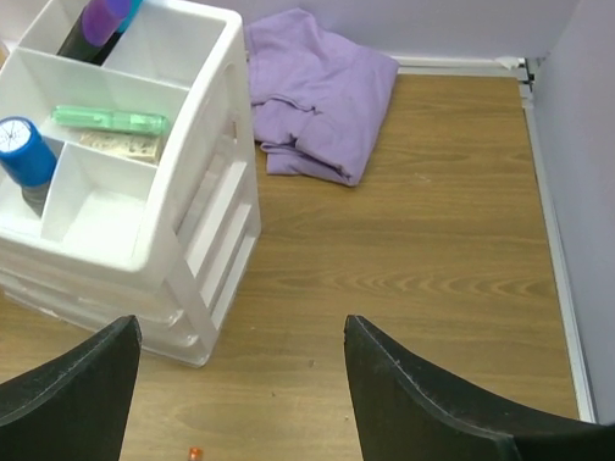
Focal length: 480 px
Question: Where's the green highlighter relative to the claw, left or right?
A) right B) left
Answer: B

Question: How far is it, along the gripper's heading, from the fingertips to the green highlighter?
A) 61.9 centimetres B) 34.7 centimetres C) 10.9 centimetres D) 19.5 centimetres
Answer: D

